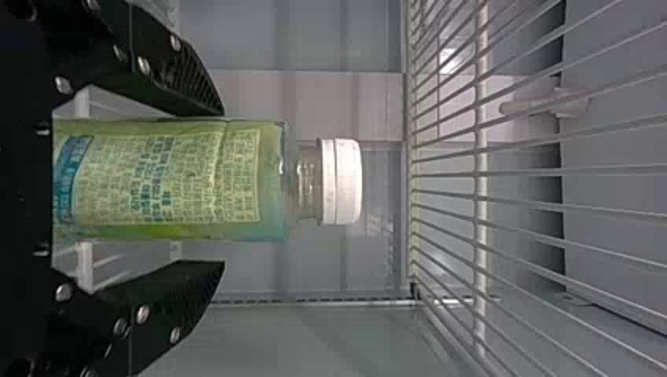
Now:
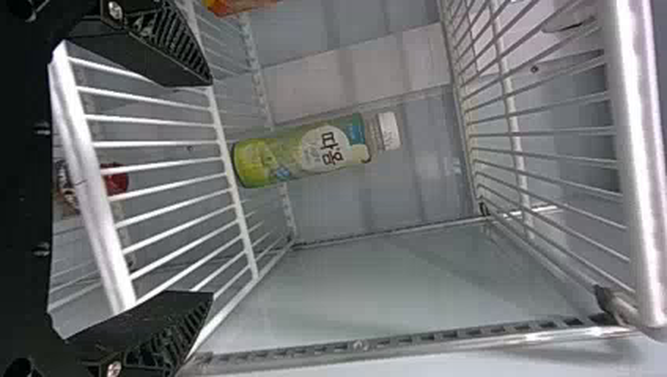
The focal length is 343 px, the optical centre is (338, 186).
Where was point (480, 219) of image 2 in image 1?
[409, 302]
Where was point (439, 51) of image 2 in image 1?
[396, 103]
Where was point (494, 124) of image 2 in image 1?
[438, 196]
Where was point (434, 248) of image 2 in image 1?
[356, 341]
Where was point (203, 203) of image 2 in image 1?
hidden
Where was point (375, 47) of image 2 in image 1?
[326, 81]
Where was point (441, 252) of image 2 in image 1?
[363, 348]
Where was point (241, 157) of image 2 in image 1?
hidden
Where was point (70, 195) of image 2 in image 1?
out of view
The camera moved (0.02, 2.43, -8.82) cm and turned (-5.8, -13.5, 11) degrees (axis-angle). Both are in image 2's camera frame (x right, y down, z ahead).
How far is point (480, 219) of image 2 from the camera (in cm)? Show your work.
Same point in image 1: (409, 302)
Lens distortion: small
Without the rotation = (409, 302) rotated by (5.8, 13.5, -11) degrees = (515, 248)
Disparity in x = 515 - 480 = 35 px
Pixels from centre = 515 - 338 = 177 px
Depth = (focal length * move right - pixels from centre * move ahead) / disparity = (343 * 0.02 - 177 * (-8.82)) / 35 = (6.86 - (-1561.14)) / 35 = 1568 / 35 = 44.8 cm
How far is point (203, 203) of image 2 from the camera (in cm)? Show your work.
Same point in image 1: hidden, so can't triangulate
Depth: about 54.9 cm
